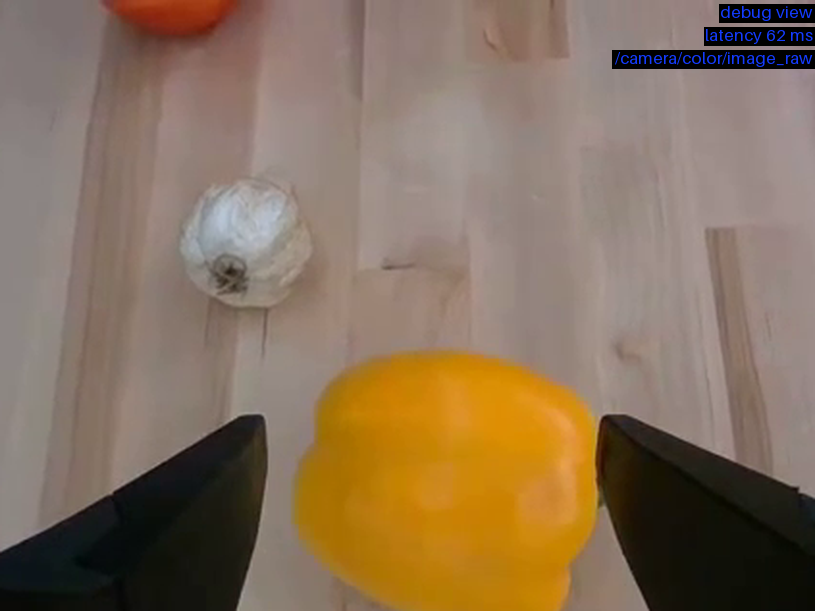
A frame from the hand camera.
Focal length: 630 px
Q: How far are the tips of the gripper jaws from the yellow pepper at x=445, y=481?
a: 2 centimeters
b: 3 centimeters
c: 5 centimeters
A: c
